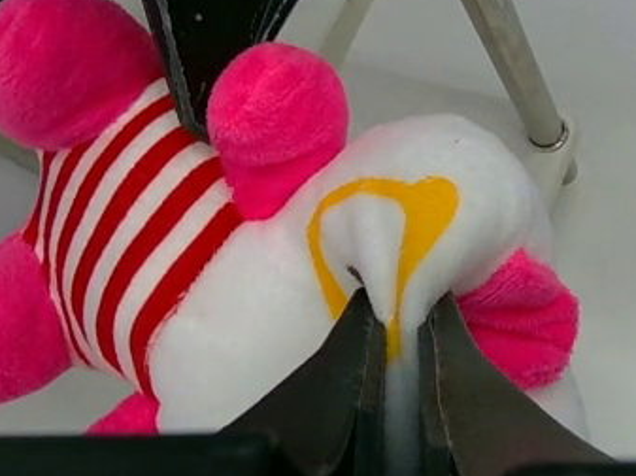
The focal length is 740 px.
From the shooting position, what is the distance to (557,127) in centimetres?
50.3

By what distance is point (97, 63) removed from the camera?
17.9 centimetres

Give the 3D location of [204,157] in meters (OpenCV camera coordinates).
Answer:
(-0.025, -0.018, 0.172)

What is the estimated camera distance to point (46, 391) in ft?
2.466

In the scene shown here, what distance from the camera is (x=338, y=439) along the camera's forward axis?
77mm

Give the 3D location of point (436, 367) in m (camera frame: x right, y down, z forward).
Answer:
(0.016, 0.018, 0.100)

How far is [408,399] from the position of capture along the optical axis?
0.373ft

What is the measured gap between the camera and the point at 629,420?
48.7 centimetres

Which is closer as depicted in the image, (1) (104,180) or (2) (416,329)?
(2) (416,329)

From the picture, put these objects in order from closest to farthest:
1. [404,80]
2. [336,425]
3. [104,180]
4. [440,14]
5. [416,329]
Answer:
[336,425], [416,329], [104,180], [404,80], [440,14]

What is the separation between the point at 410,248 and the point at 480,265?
0.017 meters

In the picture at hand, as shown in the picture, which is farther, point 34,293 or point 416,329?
point 34,293

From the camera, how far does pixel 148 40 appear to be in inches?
7.51

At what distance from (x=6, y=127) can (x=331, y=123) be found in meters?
0.079

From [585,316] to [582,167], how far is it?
4.79 inches

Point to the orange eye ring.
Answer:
[393, 233]

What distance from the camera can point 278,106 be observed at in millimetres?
153

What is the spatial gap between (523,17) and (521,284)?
0.557 metres
